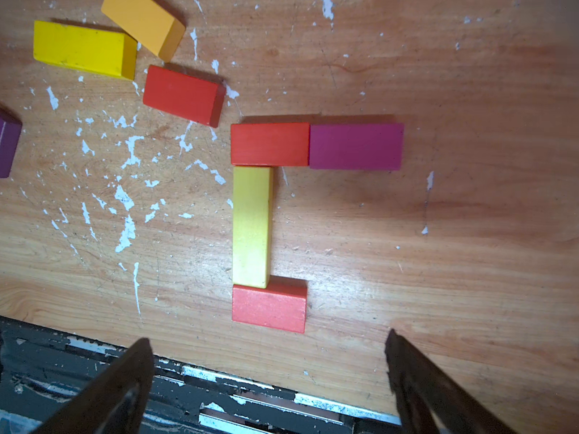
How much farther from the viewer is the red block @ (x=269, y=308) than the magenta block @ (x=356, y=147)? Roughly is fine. 3 centimetres
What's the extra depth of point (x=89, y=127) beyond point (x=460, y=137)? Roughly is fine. 4 centimetres
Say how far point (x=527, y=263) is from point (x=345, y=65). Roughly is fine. 18 centimetres
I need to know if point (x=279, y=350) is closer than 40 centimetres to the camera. yes
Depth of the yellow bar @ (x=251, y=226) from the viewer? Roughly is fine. 19 centimetres
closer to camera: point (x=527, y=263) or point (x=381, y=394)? point (x=527, y=263)
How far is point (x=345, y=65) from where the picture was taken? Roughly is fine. 18 centimetres
